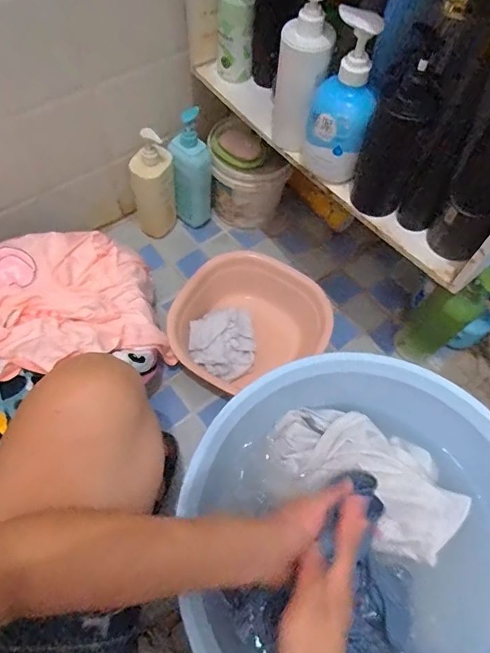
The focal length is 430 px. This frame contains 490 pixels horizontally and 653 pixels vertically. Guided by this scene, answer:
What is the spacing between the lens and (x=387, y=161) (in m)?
0.56

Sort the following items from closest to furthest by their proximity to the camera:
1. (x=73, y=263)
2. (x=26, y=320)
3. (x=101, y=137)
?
(x=26, y=320)
(x=73, y=263)
(x=101, y=137)

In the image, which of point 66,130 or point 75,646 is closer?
point 75,646

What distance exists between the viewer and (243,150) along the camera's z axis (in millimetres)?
840

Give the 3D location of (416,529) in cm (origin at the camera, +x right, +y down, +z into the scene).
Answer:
(19.6, 23.3, 48.8)

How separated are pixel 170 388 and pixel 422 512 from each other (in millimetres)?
478

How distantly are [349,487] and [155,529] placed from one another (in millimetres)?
182

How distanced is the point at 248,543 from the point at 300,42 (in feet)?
1.87

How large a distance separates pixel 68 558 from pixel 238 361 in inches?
21.82

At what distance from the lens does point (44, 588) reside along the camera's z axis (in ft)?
0.96

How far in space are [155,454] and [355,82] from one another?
47.8 centimetres

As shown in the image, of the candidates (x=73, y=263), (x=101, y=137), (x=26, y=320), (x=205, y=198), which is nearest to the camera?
(x=26, y=320)

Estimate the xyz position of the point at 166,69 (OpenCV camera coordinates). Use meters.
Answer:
(-0.148, -0.484, 0.810)

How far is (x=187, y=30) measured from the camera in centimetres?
72.1

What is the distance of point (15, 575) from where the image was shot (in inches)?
11.00

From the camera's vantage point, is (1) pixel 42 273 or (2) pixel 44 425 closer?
(2) pixel 44 425

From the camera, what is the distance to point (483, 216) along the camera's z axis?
46.8cm

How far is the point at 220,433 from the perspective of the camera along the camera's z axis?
475 mm

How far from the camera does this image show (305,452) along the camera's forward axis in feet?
1.76

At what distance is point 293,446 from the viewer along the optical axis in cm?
54.1

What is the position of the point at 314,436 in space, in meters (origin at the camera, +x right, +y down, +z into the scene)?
(0.089, 0.142, 0.553)

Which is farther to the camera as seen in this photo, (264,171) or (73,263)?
(264,171)

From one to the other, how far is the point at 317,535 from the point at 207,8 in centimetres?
76.1
